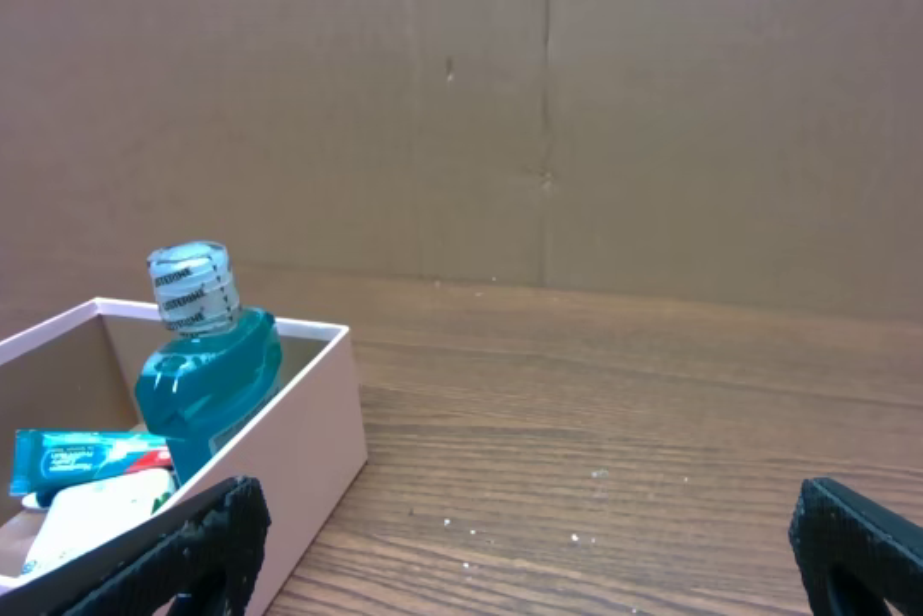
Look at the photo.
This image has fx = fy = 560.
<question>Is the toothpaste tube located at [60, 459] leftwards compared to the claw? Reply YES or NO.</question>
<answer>YES</answer>
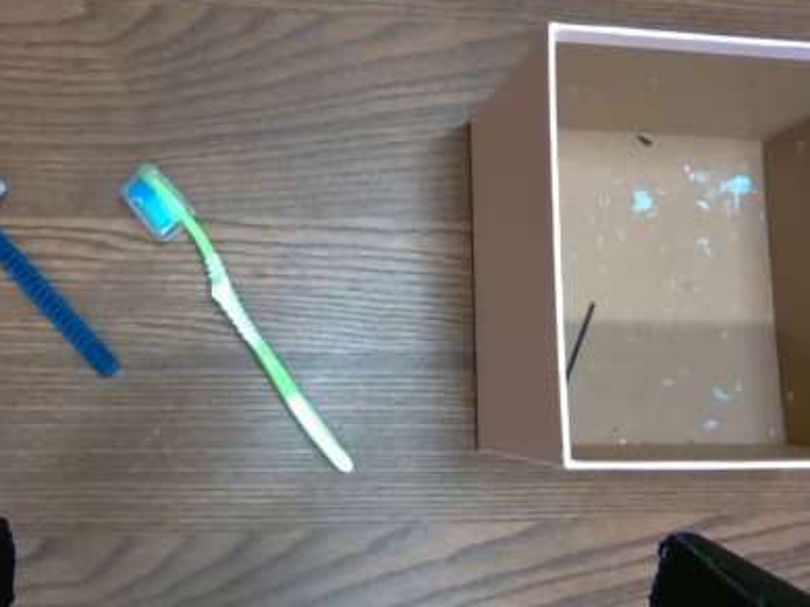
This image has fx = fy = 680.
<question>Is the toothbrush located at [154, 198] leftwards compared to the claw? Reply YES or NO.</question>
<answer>YES</answer>
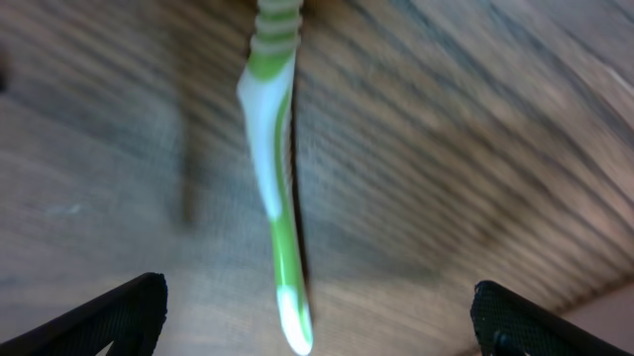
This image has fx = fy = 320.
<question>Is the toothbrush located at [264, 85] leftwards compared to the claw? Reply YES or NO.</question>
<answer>YES</answer>
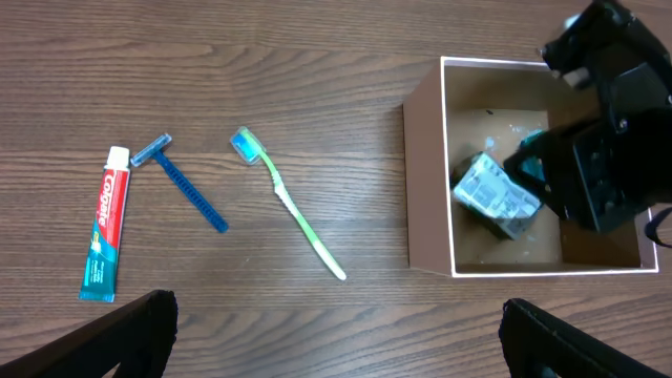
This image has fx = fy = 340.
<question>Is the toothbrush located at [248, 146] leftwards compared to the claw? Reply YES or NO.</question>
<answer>YES</answer>
